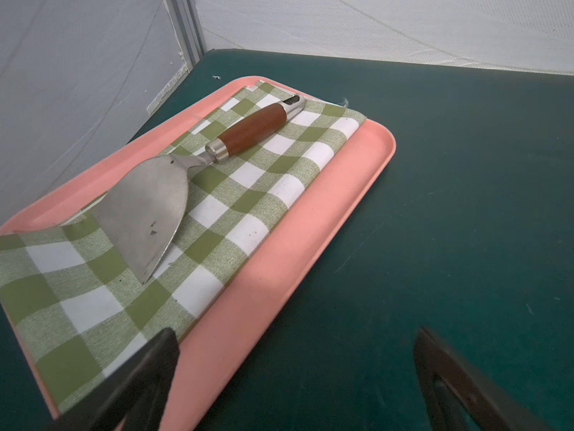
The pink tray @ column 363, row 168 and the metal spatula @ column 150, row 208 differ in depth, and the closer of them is the metal spatula.
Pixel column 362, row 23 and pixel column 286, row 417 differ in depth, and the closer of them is pixel column 286, row 417.
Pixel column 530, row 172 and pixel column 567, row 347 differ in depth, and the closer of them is pixel column 567, row 347.
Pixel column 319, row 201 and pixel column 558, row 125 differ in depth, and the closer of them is pixel column 319, row 201.
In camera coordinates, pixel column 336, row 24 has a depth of 34.3 cm.
